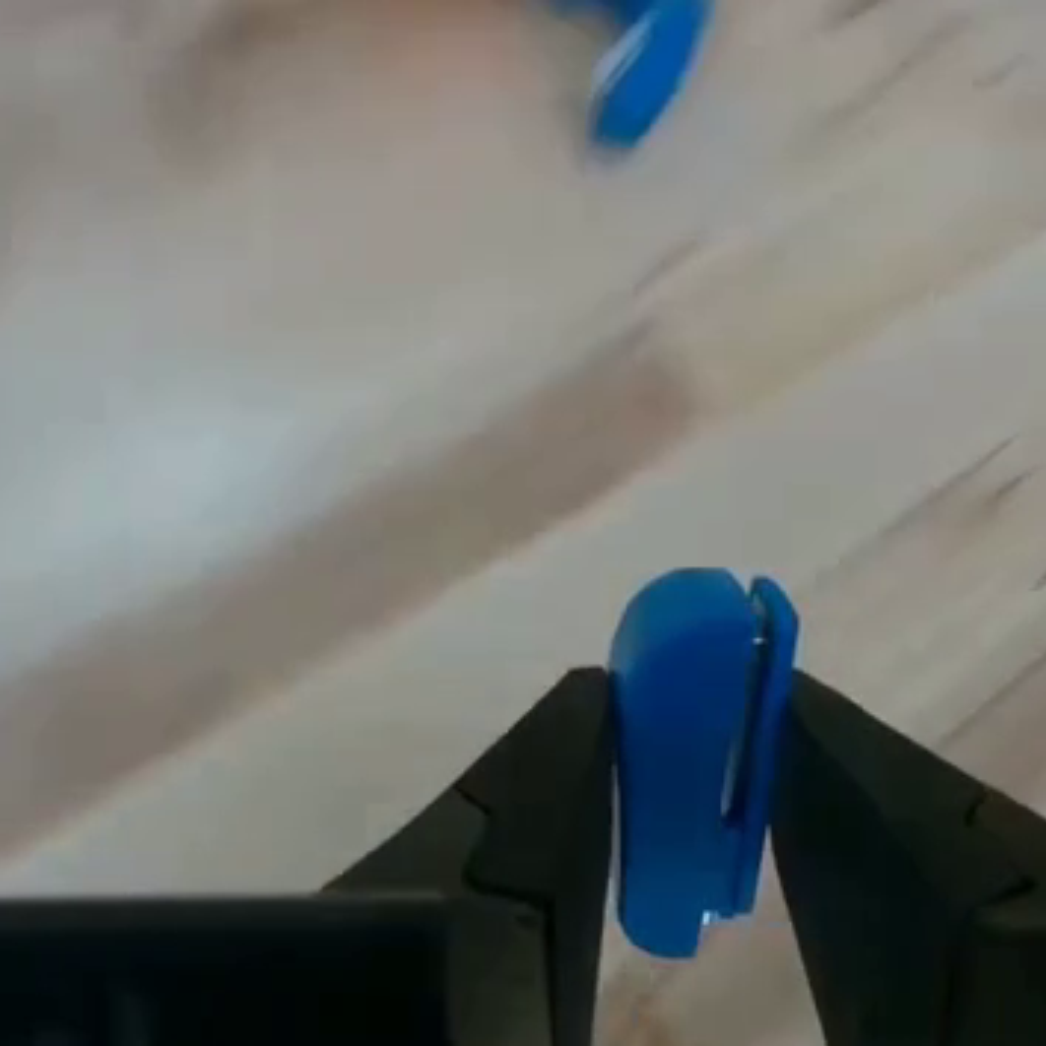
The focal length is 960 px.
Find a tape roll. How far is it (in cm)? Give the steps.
Location: (686, 760)
Edges: (703, 568), (703, 929)
Size in the image = 929 - 568 = 361 px
Actual size ~ 4.1 cm
Distance = focal length * actual size / size in the image = 960 * 4.1 / 361 = 10.9 cm
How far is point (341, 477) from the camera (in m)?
0.201
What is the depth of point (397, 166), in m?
0.212
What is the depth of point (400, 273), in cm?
21.0
